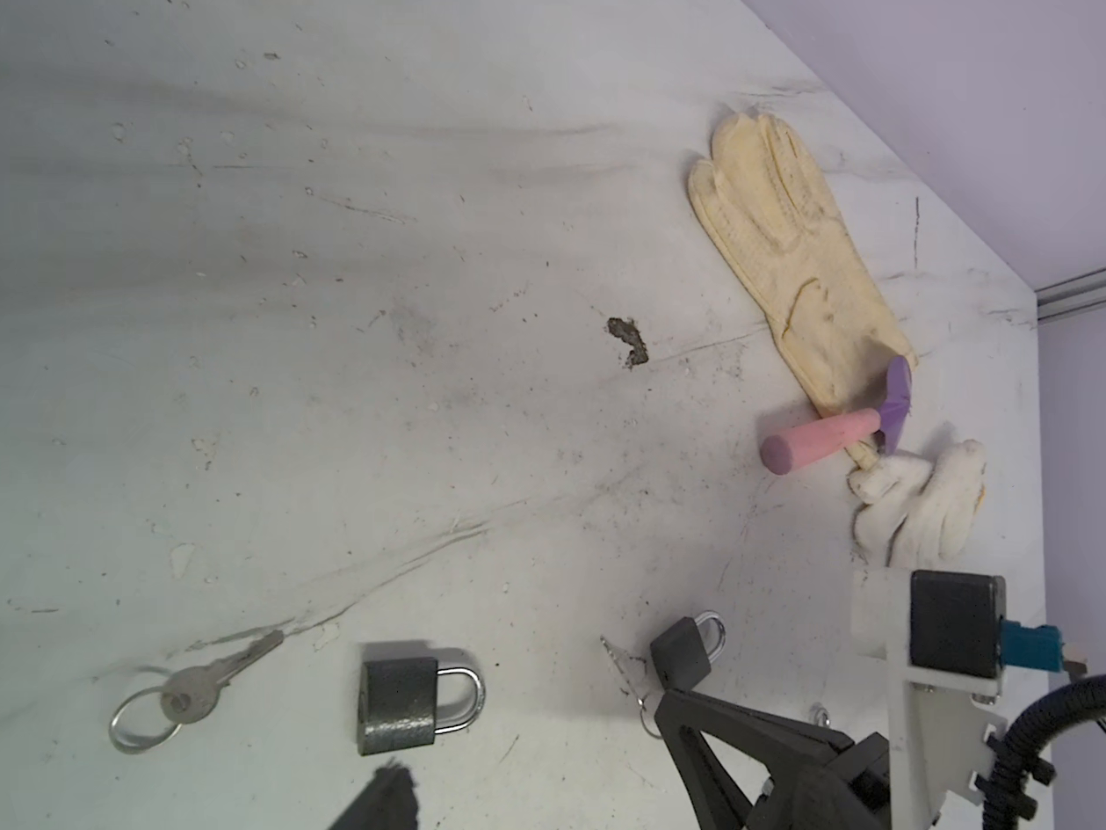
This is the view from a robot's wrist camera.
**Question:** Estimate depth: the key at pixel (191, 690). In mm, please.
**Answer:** About 205mm

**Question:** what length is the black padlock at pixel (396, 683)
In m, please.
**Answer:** About 0.055m

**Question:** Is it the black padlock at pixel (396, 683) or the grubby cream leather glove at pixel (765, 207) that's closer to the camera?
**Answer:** The black padlock

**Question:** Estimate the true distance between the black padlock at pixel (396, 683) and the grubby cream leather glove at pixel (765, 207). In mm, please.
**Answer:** About 355mm

